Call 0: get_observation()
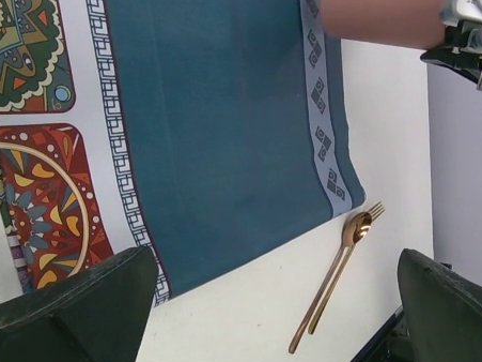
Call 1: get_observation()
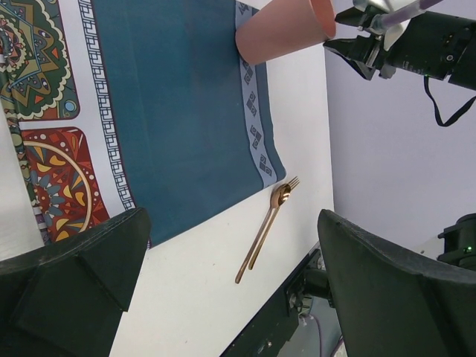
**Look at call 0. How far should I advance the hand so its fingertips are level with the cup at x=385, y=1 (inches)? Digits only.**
11.9

